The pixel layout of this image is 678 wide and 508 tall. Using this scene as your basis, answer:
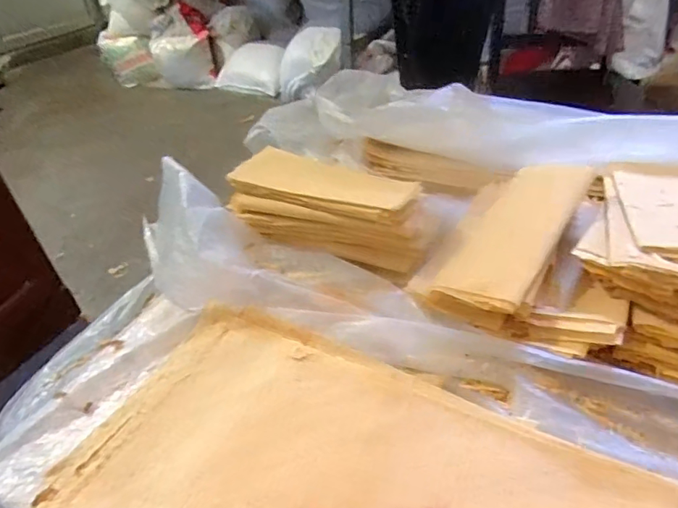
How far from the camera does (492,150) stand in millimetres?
773

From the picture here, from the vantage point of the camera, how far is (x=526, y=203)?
2.055 feet

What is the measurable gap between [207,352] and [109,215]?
1.38 metres

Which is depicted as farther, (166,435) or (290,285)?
(290,285)

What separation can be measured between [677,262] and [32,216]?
1972mm

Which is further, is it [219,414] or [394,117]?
[394,117]

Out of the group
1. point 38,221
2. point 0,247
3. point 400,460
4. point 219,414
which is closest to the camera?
point 400,460

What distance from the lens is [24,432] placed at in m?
0.52

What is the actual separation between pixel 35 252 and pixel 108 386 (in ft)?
2.77

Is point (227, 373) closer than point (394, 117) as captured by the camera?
Yes

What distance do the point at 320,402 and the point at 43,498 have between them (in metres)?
0.27

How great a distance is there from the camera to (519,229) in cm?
59.4

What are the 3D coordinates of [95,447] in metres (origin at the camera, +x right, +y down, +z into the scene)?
(-0.246, 0.195, 0.489)

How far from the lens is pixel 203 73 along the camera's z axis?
8.886 feet

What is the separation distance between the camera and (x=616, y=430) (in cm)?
45.8

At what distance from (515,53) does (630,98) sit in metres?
0.37

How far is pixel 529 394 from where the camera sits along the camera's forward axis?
48.2 centimetres

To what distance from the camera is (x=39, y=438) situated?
51.0 cm

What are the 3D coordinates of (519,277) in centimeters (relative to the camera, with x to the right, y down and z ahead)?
(19.6, 2.6, 52.4)

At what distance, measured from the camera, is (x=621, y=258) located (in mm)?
511

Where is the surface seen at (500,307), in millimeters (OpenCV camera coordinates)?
(170, 57, 507)

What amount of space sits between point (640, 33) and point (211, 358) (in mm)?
1519

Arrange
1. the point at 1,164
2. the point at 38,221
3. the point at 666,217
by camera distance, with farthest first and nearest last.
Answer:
1. the point at 1,164
2. the point at 38,221
3. the point at 666,217
